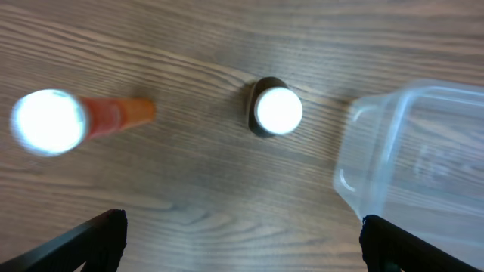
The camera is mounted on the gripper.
Is the white cap at x=277, y=109 left or right of the gripper, and by how much?

right by 2.3 centimeters

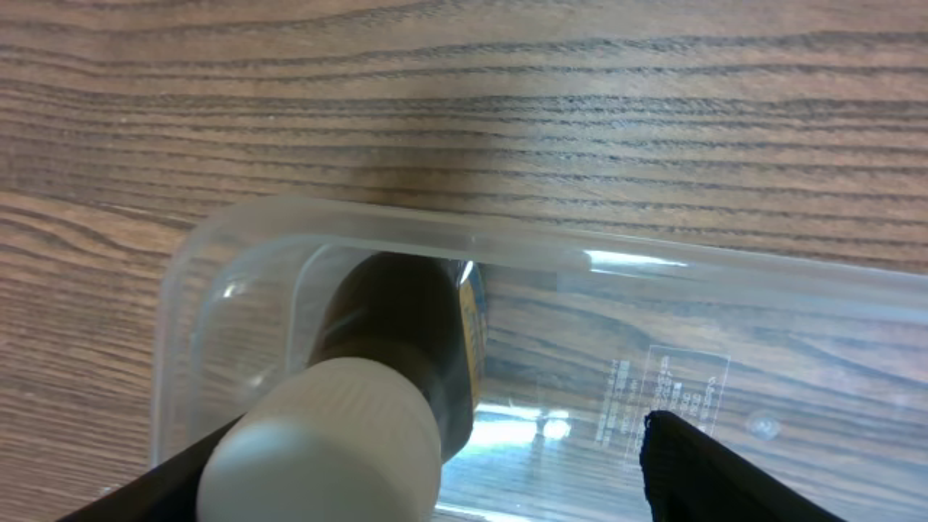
Is the white cap left or right of the gripper, and by how much?

left by 1.6 centimeters

